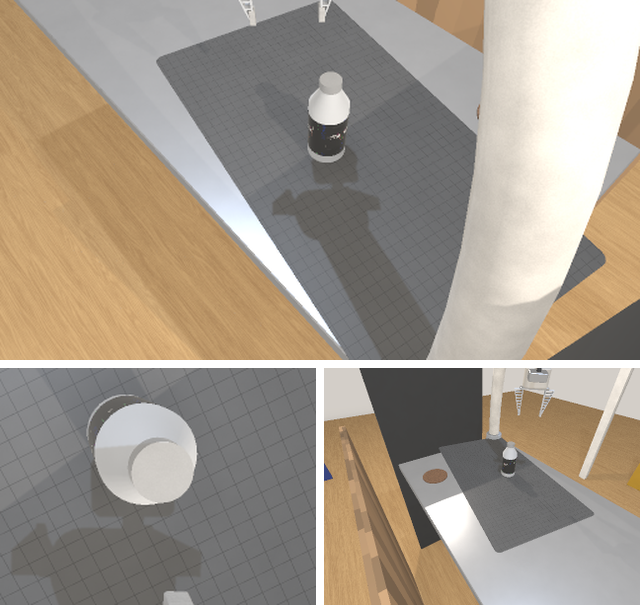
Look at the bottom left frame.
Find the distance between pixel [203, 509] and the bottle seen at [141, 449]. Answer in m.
Estimated: 0.174 meters.
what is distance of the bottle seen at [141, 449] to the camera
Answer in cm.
It's roughly 22.7 centimeters from the lens.
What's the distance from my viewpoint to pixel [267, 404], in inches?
Close to 15.0 inches.
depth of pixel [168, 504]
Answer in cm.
That's 38.5 centimeters.
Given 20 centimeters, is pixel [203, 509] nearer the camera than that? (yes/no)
no
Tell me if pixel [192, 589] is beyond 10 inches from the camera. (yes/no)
yes
